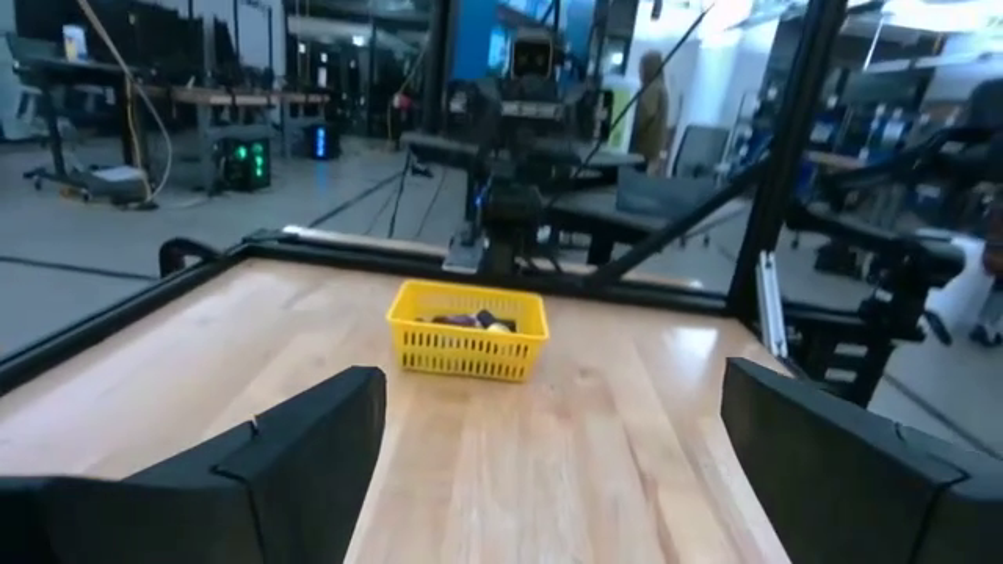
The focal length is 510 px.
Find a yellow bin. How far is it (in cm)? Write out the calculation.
Pixel: (461, 351)
Edges: (390, 322), (545, 340)
Size in pixels = √((545 - 390)² + (340 - 322)²) = 156 px
Actual size ≈ 14.3 cm
Distance = focal length · actual size / size in pixels = 510 · 14.3 / 156 = 46.8 cm
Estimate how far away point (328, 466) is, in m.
0.078
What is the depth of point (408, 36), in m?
4.889
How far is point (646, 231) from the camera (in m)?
0.998
